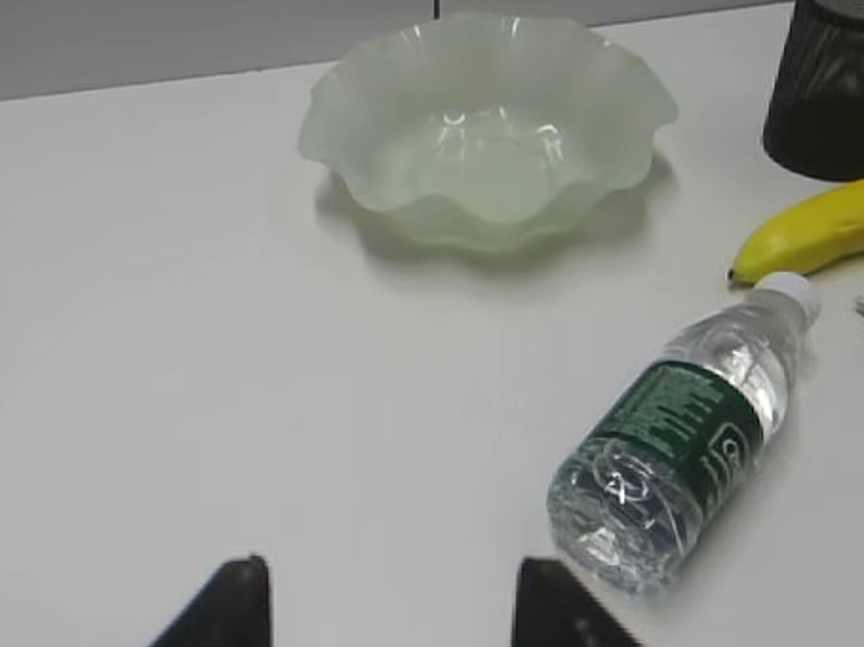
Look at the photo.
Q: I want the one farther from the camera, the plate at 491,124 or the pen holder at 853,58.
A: The plate, by depth.
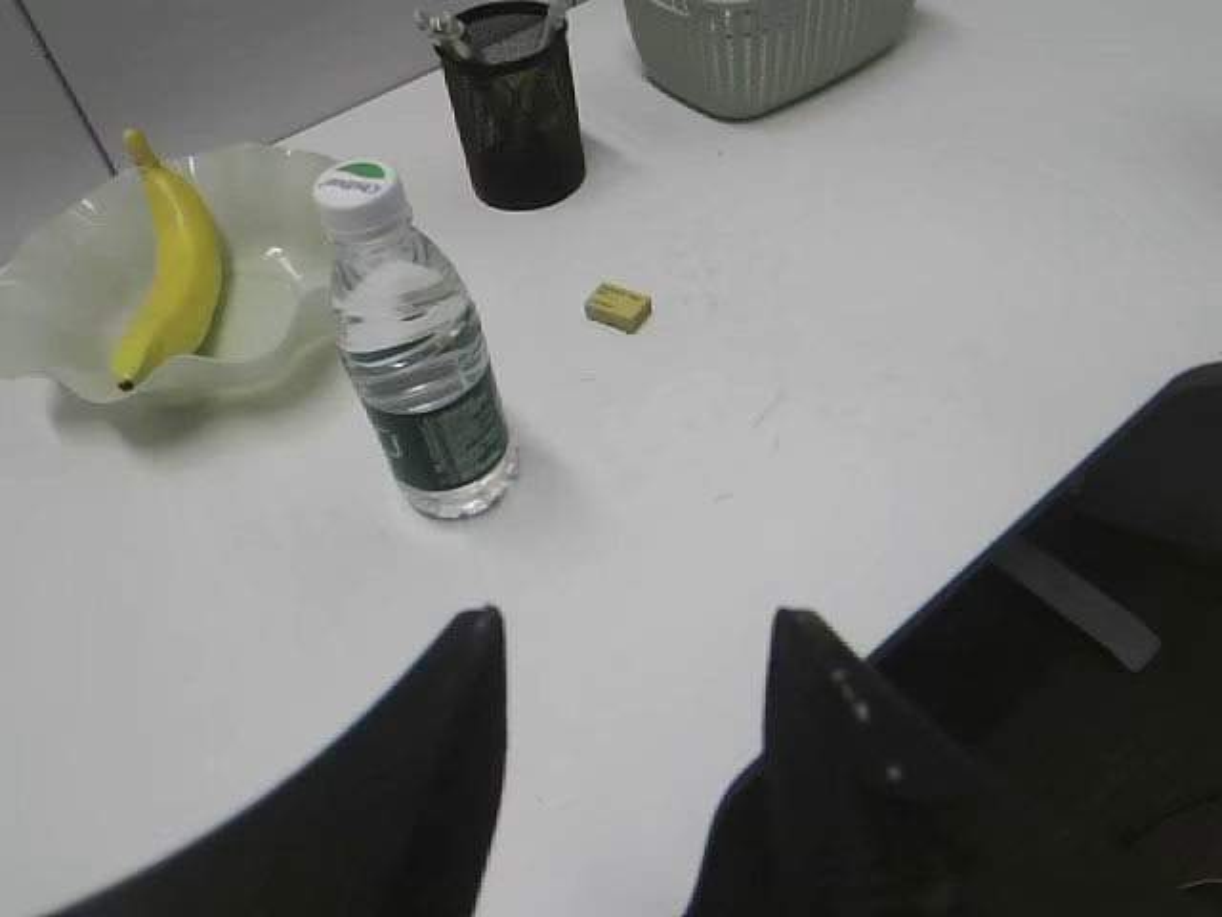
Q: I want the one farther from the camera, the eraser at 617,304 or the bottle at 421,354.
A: The eraser, by depth.
